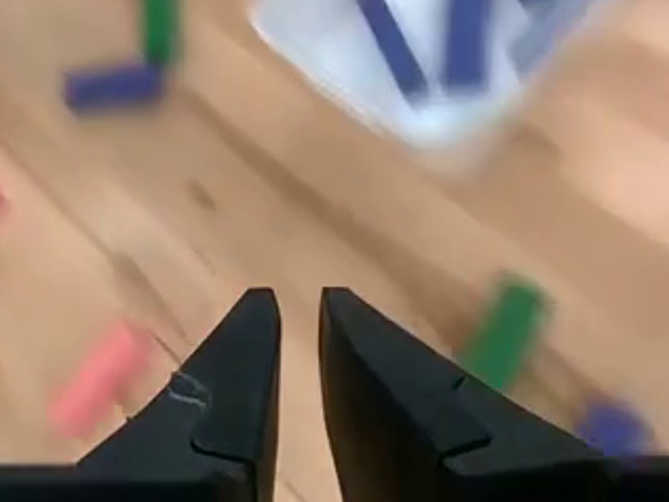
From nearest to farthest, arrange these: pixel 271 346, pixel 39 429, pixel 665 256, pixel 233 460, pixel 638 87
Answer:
1. pixel 233 460
2. pixel 271 346
3. pixel 665 256
4. pixel 638 87
5. pixel 39 429

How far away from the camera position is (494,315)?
35.4 cm

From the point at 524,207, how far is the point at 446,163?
4.7 centimetres

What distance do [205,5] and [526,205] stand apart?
26.0cm

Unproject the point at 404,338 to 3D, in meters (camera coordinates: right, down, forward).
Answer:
(0.008, 0.011, 0.089)

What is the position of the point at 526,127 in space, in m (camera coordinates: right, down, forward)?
(0.104, -0.068, 0.390)

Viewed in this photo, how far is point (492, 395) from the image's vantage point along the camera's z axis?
7.5 cm

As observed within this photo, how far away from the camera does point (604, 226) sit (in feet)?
1.203

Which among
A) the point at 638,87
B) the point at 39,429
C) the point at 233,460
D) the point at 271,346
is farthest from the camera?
the point at 39,429

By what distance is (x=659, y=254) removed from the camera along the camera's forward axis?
14.06 inches

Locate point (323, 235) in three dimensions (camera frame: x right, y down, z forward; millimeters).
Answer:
(-7, -10, 403)

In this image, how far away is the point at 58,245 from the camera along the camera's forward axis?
1.473ft

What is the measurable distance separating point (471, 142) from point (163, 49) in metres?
0.220

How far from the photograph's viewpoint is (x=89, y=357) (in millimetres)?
421

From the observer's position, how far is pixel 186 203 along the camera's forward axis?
17.01 inches

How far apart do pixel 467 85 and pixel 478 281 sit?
4.32 inches

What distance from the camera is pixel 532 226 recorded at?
1.230ft

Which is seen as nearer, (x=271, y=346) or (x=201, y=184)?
(x=271, y=346)

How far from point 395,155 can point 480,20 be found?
93mm

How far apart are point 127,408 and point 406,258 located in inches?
7.37

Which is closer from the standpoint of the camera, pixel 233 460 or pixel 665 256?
pixel 233 460

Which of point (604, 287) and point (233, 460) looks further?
point (604, 287)

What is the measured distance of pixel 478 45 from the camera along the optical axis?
1.297 feet
